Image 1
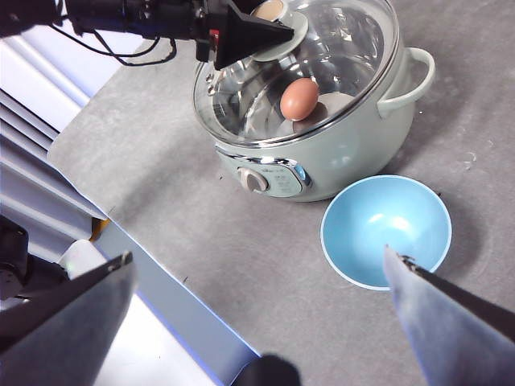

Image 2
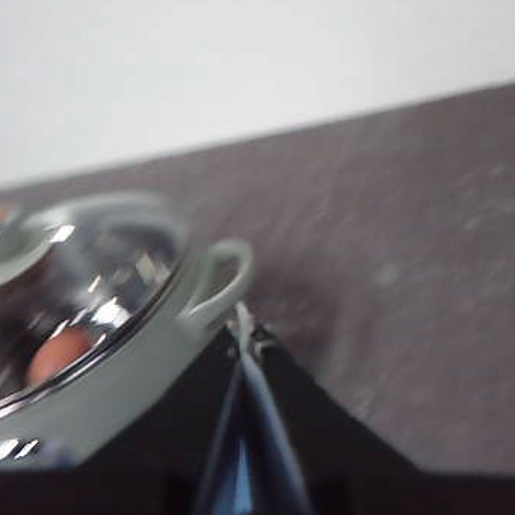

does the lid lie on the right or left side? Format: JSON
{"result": "left"}

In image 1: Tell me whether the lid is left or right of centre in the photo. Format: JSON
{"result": "right"}

